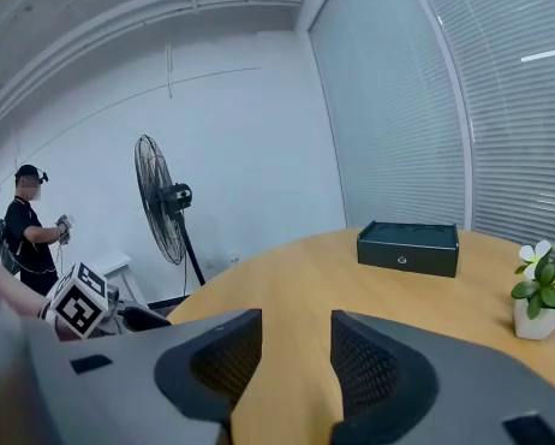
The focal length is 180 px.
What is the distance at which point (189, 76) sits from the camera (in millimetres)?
1440

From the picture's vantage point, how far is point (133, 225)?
166.7cm

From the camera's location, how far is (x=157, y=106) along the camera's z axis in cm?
146.0

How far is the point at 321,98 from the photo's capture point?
4.675 feet

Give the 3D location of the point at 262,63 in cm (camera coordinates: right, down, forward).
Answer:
(-19.1, -158.8, 148.1)

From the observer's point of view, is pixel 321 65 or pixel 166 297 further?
pixel 166 297

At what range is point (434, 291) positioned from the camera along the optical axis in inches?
10.88

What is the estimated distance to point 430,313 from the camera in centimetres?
23.6

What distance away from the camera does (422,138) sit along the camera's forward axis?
666mm

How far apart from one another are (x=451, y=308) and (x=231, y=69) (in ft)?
7.284

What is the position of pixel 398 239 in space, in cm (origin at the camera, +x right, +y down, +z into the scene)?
(29.9, 4.5, 39.4)

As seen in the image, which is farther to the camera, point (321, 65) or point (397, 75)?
point (321, 65)

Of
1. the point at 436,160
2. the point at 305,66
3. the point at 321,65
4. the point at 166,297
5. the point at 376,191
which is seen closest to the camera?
the point at 436,160

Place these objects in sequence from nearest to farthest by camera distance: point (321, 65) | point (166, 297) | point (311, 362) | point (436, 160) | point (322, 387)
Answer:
point (322, 387) → point (311, 362) → point (436, 160) → point (321, 65) → point (166, 297)

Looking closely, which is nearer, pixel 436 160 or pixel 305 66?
pixel 436 160

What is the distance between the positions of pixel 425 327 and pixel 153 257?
2208 millimetres

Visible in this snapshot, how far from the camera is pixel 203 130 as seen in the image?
1554mm

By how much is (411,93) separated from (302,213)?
1.316m

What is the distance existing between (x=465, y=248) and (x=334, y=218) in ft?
4.639

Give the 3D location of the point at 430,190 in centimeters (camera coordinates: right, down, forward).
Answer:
(74.6, -15.8, 70.4)

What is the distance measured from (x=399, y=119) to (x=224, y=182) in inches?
57.54

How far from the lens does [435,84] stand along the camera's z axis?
0.490m

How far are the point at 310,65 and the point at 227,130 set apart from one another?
102.3cm
